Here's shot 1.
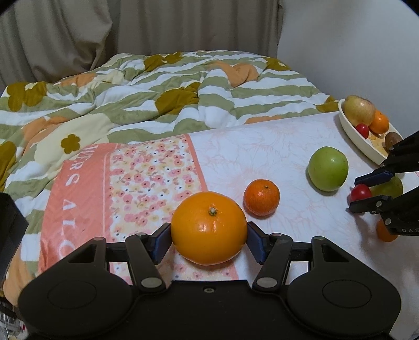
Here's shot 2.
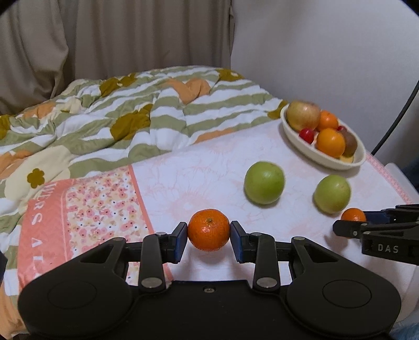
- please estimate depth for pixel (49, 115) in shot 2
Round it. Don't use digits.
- Sixty centimetres.
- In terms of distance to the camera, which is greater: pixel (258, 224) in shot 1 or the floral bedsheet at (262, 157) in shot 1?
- The floral bedsheet at (262, 157) in shot 1.
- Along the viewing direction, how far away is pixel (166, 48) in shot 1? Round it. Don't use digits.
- One hundred six centimetres.
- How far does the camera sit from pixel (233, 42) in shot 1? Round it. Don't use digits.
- One hundred fifteen centimetres.
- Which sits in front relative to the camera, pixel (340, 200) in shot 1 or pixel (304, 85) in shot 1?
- Pixel (340, 200) in shot 1.
